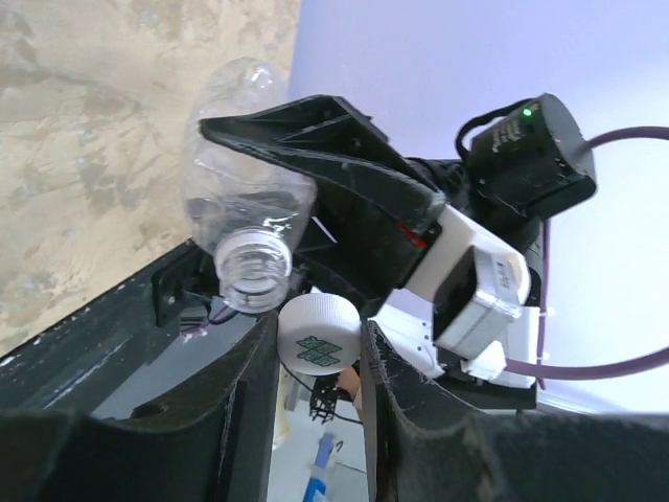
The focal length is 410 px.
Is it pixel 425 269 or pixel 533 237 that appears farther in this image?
pixel 533 237

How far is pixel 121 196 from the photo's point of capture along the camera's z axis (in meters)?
0.350

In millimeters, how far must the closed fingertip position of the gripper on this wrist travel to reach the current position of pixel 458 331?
78

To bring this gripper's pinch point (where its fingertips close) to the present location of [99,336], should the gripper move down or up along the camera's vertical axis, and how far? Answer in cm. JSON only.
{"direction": "down", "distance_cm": 5.0}

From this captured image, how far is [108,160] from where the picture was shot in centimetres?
32.3

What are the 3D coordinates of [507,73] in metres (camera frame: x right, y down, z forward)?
(0.260, -0.283, 0.633)

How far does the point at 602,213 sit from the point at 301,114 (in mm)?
618

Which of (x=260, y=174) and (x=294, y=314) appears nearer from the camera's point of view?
(x=294, y=314)

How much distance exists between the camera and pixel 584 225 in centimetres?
67.0

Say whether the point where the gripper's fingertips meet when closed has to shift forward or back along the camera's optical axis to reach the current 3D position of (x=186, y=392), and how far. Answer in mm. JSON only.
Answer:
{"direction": "back", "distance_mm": 69}

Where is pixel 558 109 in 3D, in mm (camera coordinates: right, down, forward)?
(134, -89, 249)

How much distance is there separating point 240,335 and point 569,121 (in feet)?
2.163

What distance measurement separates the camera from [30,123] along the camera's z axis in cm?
24.9

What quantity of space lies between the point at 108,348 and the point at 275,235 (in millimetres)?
299

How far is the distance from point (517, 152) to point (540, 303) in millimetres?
167

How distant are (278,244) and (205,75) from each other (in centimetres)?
33.1

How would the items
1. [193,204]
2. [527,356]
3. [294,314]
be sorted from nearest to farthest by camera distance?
[294,314] < [193,204] < [527,356]

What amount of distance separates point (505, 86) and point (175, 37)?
19.70 inches

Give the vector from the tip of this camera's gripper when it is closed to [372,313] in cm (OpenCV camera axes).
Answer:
(2.7, 1.1, 9.8)

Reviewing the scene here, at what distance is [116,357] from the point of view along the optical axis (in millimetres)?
395

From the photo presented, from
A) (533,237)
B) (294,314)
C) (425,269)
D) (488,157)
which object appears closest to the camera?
(294,314)

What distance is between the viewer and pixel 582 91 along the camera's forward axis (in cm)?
62.2

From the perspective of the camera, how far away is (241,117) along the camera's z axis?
0.691 feet

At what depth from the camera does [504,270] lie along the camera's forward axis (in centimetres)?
19.7

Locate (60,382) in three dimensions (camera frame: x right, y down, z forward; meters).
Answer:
(-0.231, 0.105, 0.331)

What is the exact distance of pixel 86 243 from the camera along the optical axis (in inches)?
12.77

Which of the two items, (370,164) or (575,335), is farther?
(575,335)
